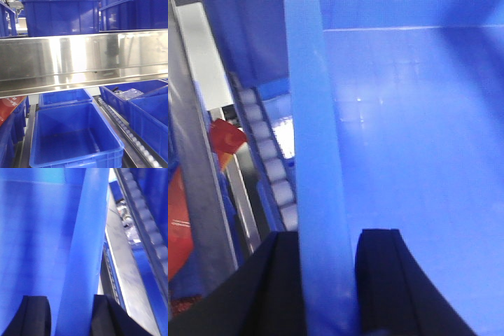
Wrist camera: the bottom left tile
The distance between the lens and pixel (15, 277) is 11.3 inches.
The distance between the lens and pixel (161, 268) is 16.1 inches.
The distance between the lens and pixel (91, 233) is 5.4 inches.
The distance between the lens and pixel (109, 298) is 4.2 inches.
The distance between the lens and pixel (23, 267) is 11.5 inches.
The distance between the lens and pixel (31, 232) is 12.5 inches.
